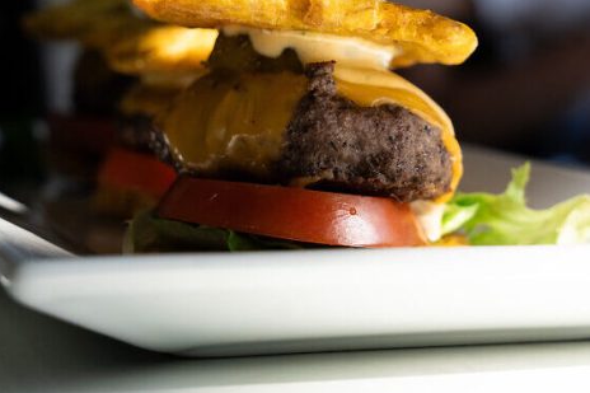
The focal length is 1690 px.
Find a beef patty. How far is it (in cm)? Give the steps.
Position in the image: (340, 144)
Edge pixels: (118, 121), (449, 157)
Apparent size = √((449 - 118)² + (157 - 121)²) = 333 px
True size ≈ 8.6 cm
Depth = focal length · true size / apparent size = 1690 · 8.6 / 333 = 43.6 cm
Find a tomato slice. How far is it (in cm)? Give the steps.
Position in the image: (291, 213)
Edge pixels: (164, 197), (418, 228)
Apparent size = √((418 - 164)² + (228 - 197)²) = 256 px
True size ≈ 6.6 cm
Depth = focal length · true size / apparent size = 1690 · 6.6 / 256 = 43.6 cm
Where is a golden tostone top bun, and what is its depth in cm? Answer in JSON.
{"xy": [307, 14], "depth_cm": 42.2}
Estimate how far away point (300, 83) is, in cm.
44.1
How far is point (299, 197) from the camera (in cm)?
43.1
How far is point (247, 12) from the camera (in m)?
0.427
